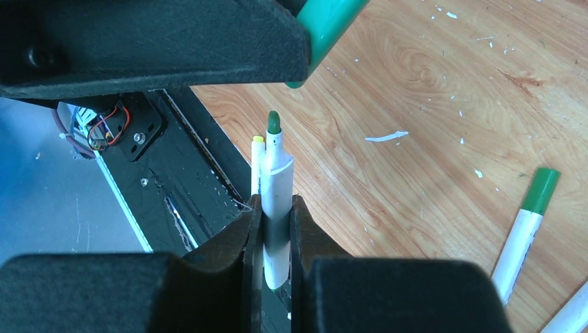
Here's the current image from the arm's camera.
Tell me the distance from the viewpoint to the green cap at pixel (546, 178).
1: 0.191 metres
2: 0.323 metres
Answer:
1: 0.191 metres
